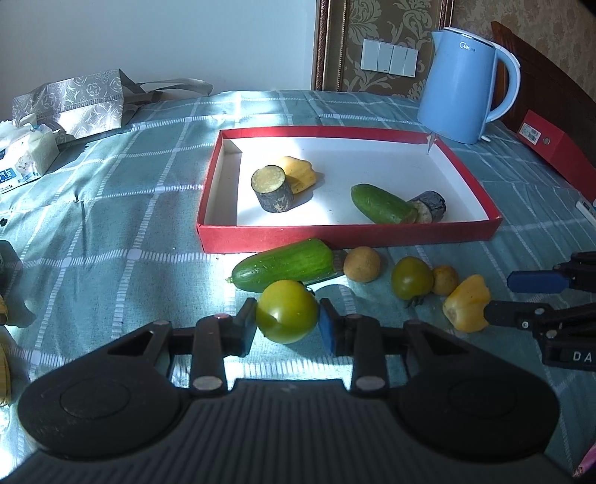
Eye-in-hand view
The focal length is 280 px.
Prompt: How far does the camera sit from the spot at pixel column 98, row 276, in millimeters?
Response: 203 mm from the camera.

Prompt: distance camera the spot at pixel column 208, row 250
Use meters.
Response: Roughly 0.231 m from the viewpoint.

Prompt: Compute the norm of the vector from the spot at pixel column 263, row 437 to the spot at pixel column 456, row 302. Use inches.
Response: About 7.8 in apart.

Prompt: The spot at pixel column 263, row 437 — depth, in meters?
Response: I'd say 0.043 m.

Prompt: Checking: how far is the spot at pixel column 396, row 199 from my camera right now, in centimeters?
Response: Maybe 24.8 cm.

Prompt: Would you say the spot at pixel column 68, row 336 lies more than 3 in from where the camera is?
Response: Yes.

